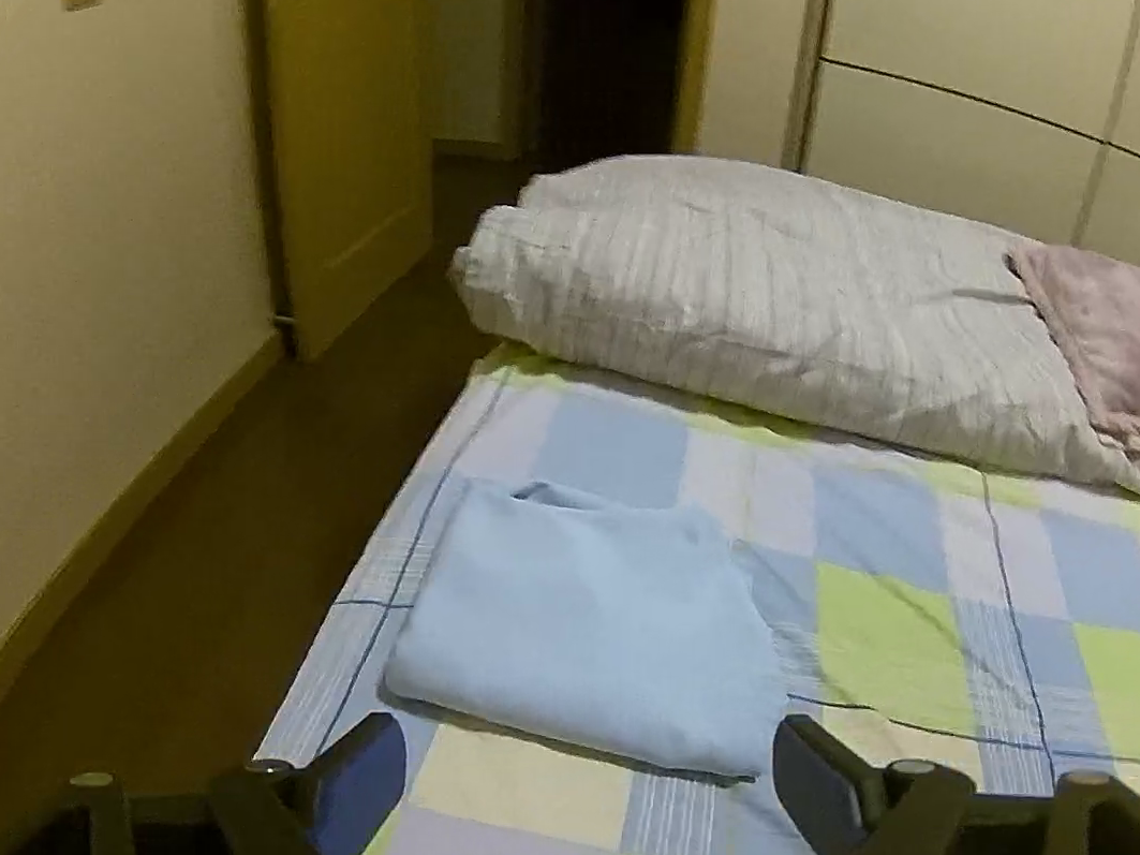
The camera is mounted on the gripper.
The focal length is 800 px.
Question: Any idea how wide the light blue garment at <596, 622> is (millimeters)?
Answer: About 295 mm.

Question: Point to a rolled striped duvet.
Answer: <768, 300>

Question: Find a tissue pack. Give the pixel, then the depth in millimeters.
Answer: No tissue pack in view.

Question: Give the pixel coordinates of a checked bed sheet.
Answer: <1090, 622>

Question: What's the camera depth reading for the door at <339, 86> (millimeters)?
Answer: About 1664 mm.

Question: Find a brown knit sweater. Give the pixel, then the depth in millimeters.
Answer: Not in frame.

